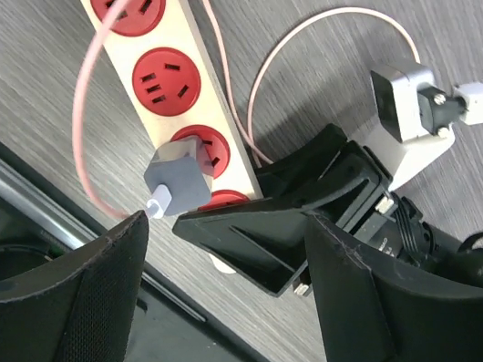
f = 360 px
If you rotated this photo by 180 degrees, would the grey plug at pixel [179, 166] be the higher of the two, compared with the beige power strip at pixel [176, 33]?
[a] yes
[b] no
a
Suppose the image is mirrored top-to-bottom; is the beige power strip at pixel [176, 33] then positioned lower in it than the grey plug at pixel [179, 166]?
[a] yes
[b] no
a
